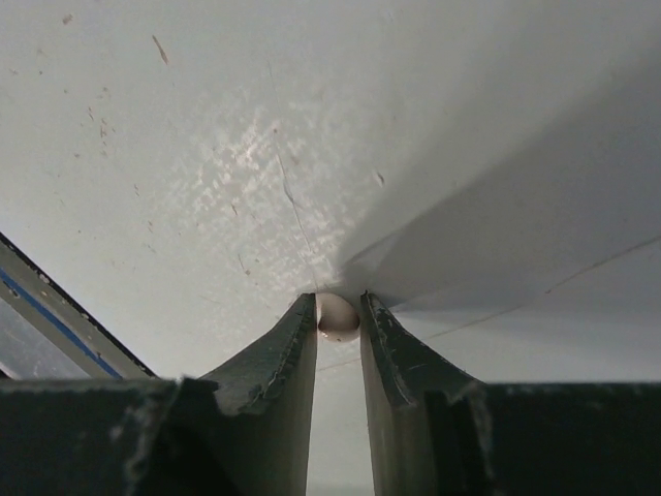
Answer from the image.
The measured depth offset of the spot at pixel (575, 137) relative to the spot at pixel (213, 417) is five centimetres.
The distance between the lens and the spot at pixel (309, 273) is sixteen centimetres.
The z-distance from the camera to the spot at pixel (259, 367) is eight centimetres.
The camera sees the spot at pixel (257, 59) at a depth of eleven centimetres.
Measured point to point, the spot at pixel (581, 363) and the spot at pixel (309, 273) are nine centimetres apart.
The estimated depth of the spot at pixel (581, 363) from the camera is twelve centimetres.
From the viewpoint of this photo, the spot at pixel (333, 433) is twenty-three centimetres away.
